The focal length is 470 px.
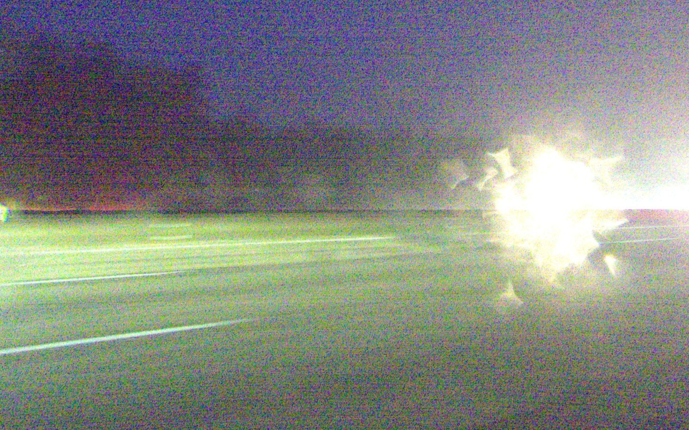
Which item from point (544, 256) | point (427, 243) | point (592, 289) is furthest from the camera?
point (427, 243)

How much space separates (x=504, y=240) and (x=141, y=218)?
415 inches

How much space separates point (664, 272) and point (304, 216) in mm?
9898

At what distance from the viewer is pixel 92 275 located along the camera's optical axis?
26.8ft

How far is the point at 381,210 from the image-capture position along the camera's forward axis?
16854mm

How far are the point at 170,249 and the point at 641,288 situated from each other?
9.69 metres

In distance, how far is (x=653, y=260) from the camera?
34.8 ft

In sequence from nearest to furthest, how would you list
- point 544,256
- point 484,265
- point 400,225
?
point 484,265 < point 544,256 < point 400,225

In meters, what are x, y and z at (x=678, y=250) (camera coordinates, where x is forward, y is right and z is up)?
(12.38, 8.97, -0.92)

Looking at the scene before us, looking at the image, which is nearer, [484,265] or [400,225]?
[484,265]

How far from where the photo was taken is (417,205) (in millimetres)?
21213

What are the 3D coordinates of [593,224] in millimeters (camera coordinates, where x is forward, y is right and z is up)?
(21967, 11849, -430)

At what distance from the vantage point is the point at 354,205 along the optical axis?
766 inches

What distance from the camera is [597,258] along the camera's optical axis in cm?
1052

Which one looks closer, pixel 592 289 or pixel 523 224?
pixel 592 289

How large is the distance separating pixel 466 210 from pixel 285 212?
7698 millimetres

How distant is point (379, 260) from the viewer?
396 inches

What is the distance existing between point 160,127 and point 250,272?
128 feet

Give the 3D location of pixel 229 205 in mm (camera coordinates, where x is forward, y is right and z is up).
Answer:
(17070, -4125, 336)

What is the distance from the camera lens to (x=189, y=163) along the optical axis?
46.9 meters

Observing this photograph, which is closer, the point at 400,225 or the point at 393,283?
the point at 393,283

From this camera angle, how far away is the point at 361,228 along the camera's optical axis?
16274 mm

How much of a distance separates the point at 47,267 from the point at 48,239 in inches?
150
